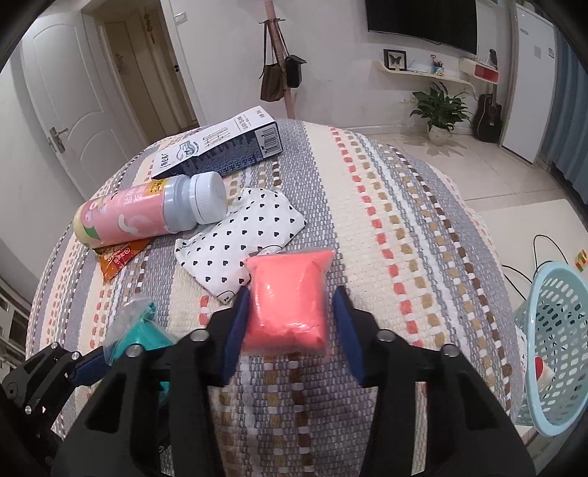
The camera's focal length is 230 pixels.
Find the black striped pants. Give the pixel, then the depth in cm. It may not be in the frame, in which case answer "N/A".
N/A
Of the point at (283, 63) and the coral clay packet, which has the smaller depth? It may not be in the frame, in which case answer "N/A".
coral clay packet
what is distance of the point at (330, 268) to the camera
Measure in cm.
14.1
Distance of the blue-white carton from camera < 10 centimetres? True or false? It may not be in the frame, in which case answer "N/A".
false
Give a pixel on a heart-print pouch, and its distance along the optical axis in cm. It may not be in the frame, in which case answer "N/A".
(238, 235), 15.1 centimetres
